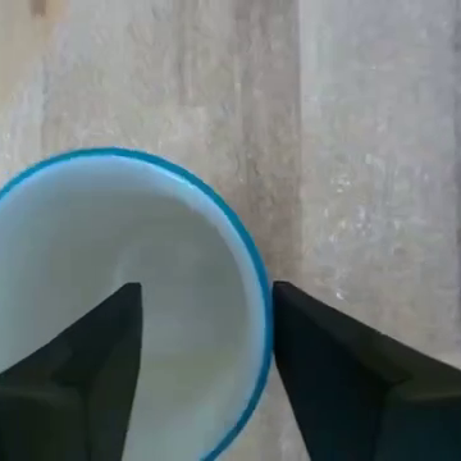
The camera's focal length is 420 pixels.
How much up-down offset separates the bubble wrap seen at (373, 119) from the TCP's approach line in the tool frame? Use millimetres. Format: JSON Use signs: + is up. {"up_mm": 37}
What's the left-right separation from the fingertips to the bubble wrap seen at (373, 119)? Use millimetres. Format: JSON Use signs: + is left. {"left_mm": -85}
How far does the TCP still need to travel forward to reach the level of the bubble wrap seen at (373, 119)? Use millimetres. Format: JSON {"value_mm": 108}
